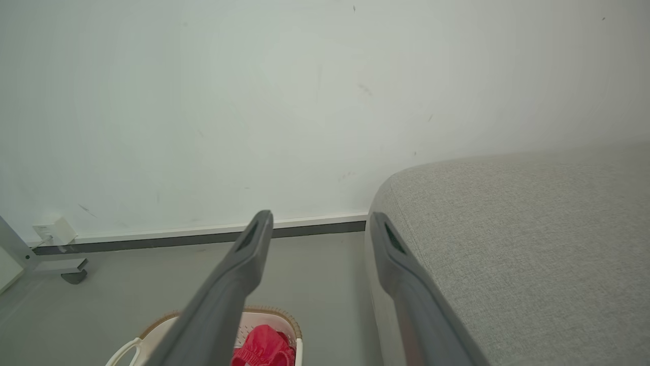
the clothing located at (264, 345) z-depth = 40 centimeters
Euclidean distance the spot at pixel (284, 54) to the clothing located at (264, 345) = 58 centimeters
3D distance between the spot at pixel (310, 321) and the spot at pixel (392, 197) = 37 centimeters
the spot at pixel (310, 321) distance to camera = 58 centimeters
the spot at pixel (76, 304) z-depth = 69 centimeters
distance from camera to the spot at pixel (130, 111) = 62 centimeters
